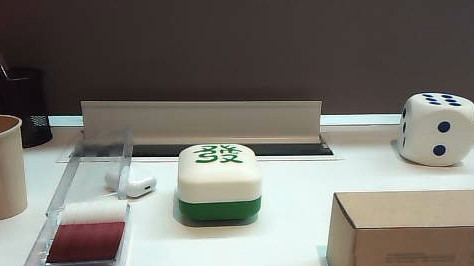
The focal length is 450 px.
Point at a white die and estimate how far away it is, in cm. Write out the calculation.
Position in the image: (437, 130)
Endpoints: (433, 165), (442, 94)
Size in the image = √((442 - 433)² + (165 - 94)²) = 72 px
Physical size ≈ 9.8 cm
Depth = focal length · physical size / size in the image = 450 · 9.8 / 72 = 61.2 cm
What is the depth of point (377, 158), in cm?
64.2
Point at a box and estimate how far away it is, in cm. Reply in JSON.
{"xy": [462, 242], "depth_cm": 35.0}
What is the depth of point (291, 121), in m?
0.714
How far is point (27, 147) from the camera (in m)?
0.669
